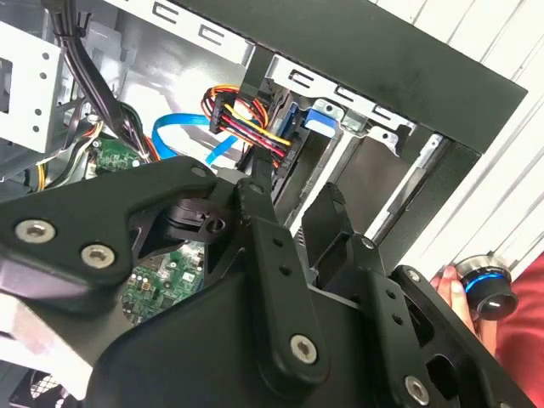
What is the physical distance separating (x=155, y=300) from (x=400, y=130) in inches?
14.63

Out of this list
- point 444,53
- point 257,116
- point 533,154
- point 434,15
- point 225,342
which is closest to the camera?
point 225,342

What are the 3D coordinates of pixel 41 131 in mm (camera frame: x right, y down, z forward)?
(-126, -39, 184)

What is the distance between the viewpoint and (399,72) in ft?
0.52

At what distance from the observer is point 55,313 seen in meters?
0.06

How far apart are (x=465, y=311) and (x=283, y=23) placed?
40.5cm

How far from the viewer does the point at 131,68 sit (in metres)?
0.32

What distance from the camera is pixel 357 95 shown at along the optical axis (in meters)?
0.17

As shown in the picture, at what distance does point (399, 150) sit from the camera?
186 millimetres

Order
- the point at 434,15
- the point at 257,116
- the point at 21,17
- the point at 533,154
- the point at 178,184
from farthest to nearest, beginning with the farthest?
the point at 533,154
the point at 434,15
the point at 257,116
the point at 21,17
the point at 178,184

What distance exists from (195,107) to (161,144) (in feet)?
0.54

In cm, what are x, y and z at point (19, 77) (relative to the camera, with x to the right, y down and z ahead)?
(-12.9, -6.4, 17.1)

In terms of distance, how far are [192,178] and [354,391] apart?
70 mm

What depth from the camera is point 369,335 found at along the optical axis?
0.263 feet

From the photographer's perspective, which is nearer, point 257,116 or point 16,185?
point 257,116

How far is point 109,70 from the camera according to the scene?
0.868 feet

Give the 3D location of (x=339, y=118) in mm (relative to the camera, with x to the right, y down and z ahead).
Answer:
(38, -46, 184)

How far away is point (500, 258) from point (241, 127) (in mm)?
398

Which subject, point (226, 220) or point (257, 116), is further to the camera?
point (257, 116)

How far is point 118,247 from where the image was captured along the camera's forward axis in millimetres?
68

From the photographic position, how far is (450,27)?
12.06 inches

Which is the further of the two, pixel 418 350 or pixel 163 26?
pixel 163 26

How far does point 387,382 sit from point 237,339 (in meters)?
0.03
